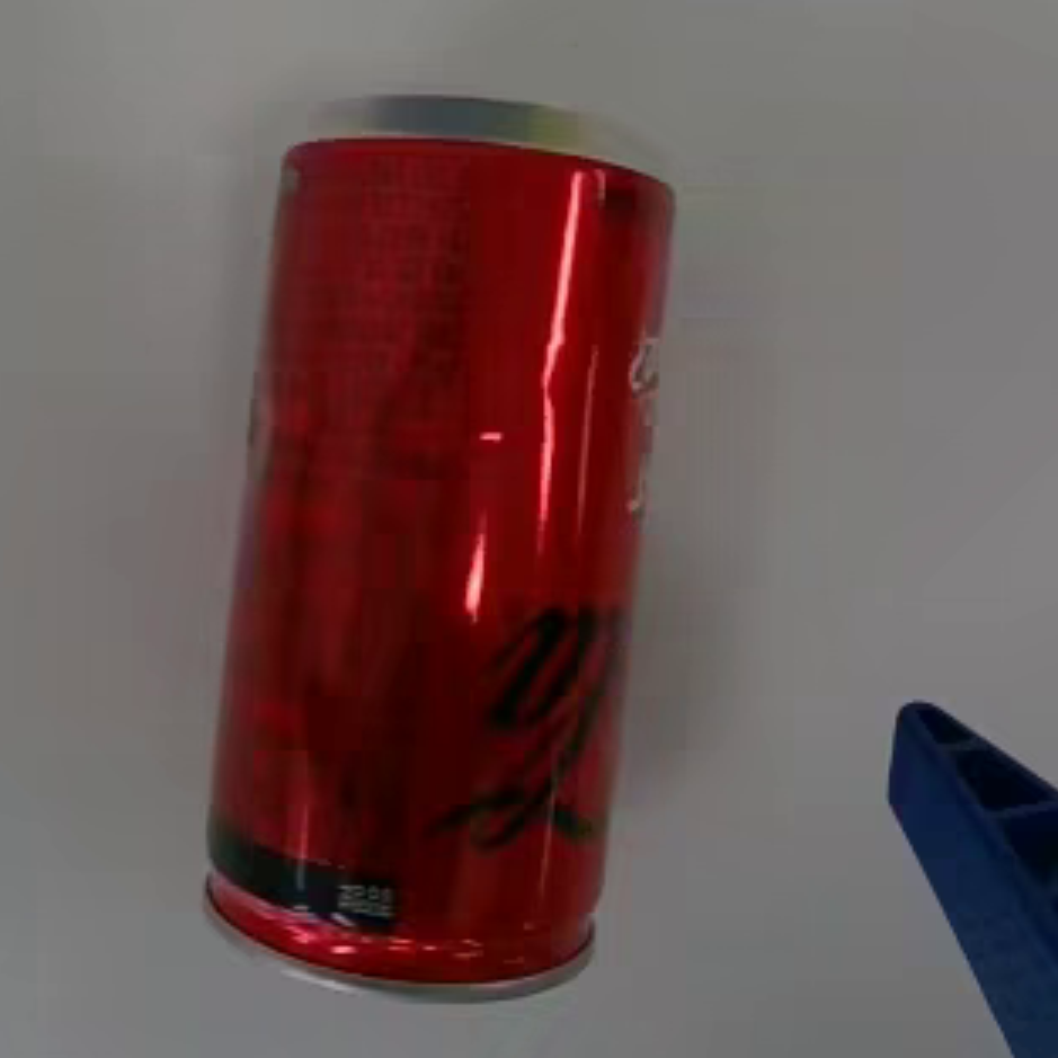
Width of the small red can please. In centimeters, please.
4.9 cm

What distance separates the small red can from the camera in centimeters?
15.3 cm

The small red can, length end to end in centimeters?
10.3 cm

